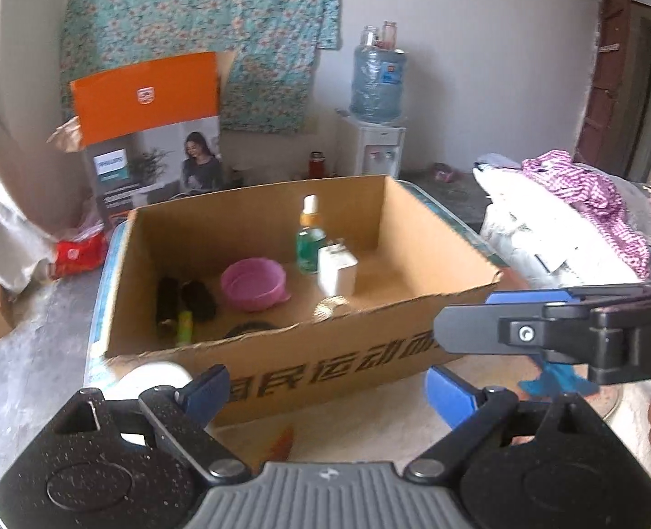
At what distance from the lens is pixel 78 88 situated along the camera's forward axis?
67.6 centimetres

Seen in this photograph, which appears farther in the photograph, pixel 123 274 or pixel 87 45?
pixel 87 45

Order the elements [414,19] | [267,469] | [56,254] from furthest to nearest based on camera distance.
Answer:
[414,19] → [56,254] → [267,469]

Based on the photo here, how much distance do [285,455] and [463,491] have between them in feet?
0.774

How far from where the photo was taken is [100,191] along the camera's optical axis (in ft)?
2.984

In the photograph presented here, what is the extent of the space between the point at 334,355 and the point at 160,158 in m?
0.983

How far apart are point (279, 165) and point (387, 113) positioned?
25.33 inches

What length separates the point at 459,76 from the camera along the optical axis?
1756 mm

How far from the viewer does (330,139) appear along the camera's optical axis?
5.966ft

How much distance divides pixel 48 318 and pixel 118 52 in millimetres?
1234

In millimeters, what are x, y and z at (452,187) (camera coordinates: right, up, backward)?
(793, 494, -1990)

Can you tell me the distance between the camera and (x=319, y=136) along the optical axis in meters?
1.788

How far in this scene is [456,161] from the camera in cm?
211.5

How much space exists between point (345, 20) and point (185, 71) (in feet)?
3.450

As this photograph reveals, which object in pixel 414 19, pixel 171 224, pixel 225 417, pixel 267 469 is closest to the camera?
pixel 267 469

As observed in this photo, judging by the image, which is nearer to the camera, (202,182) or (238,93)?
(202,182)

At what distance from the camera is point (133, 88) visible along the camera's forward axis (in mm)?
779

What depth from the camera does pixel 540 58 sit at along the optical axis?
1767 mm

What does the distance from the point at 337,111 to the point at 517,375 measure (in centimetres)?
171.4

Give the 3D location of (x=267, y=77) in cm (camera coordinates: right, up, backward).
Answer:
(-29.1, 94.9, -151.5)

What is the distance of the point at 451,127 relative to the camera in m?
1.956

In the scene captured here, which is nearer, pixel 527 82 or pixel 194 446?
pixel 194 446

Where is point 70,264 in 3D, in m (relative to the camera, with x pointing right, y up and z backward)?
(-0.997, 0.019, -1.059)
